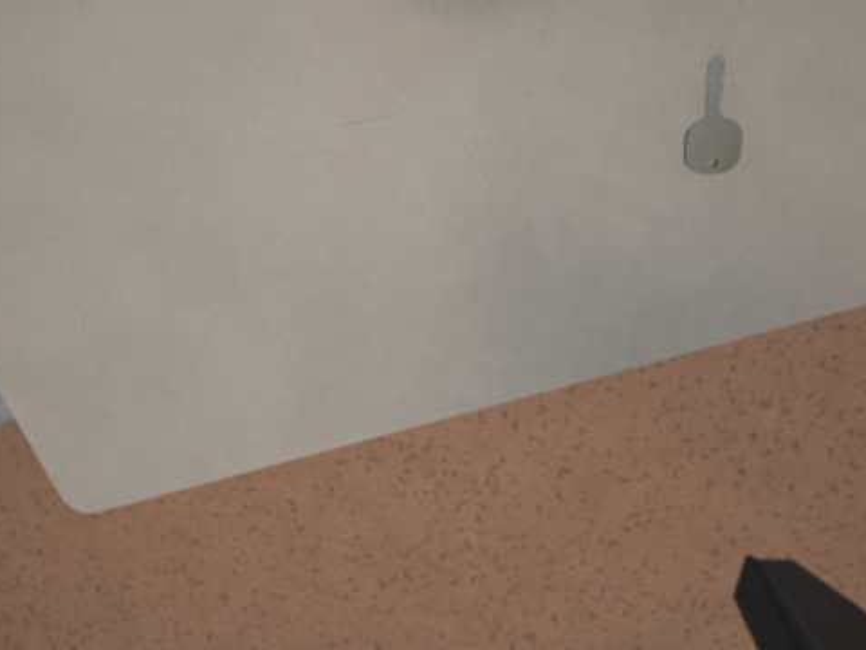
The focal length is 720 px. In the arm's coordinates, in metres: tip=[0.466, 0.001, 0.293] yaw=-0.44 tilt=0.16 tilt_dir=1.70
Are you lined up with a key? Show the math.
Key: at (713, 130)
Spot straight below the gripper: (448, 211)
Error right in the picture ≈ 0.110 m
Error up in the picture ≈ 0.039 m
Picture right, in the arm's axes = (cos(yaw), sin(yaw)) = (cos(-0.44), sin(-0.44)) = (0.905, -0.426)
Picture up, in the arm's axes = (-sin(yaw), cos(yaw)) = (0.426, 0.905)
Move = error right * picture right + error up * picture up = 0.110 * (0.905, -0.426) + 0.039 * (0.426, 0.905) = (0.116, -0.012) m
New position = tip + move = (0.466, 0.001) + (0.116, -0.012) = (0.582, -0.011) m
Length of the move = sqrt(0.116^2 + (-0.012)^2) = 0.117 m
Lined up (within 0.02 m)? 0.117 >= 0.02, so no
